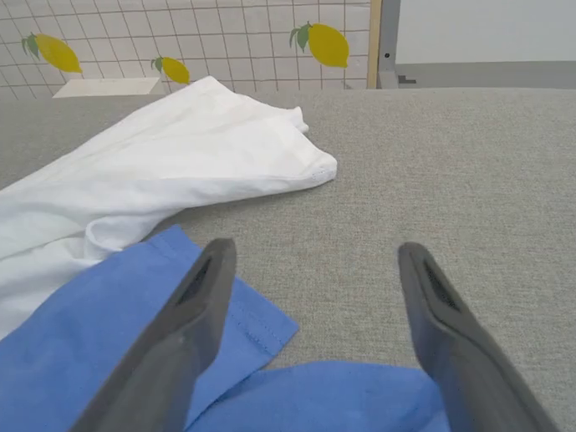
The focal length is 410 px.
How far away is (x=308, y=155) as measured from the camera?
27.8cm

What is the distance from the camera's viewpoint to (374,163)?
0.288 meters

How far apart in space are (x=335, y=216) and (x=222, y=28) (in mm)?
717

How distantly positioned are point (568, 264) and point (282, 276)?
154 millimetres

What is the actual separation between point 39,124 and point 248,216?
0.245 metres

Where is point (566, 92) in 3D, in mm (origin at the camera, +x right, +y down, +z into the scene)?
(252, -112, 361)

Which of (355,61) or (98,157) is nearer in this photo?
(98,157)

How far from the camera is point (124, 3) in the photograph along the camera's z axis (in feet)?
2.705

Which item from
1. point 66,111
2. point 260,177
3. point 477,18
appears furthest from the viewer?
point 477,18

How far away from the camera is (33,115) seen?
15.31 inches

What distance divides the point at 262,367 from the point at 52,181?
0.559ft

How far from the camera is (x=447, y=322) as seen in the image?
0.079 metres

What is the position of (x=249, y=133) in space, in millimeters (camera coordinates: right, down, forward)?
(-27, -58, 287)

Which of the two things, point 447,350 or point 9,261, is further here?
point 9,261

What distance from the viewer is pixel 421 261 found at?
98 millimetres

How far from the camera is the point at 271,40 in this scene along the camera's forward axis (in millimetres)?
841

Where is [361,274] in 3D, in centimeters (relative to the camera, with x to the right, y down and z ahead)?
(3.9, 3.1, 21.9)

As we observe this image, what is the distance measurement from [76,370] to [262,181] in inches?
5.53

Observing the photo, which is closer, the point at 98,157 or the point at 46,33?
the point at 98,157

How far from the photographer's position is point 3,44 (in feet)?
3.019

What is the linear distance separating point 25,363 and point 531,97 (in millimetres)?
410

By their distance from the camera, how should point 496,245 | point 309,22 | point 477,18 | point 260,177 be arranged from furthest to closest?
point 477,18 > point 309,22 > point 260,177 > point 496,245

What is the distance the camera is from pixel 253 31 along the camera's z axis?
0.833m
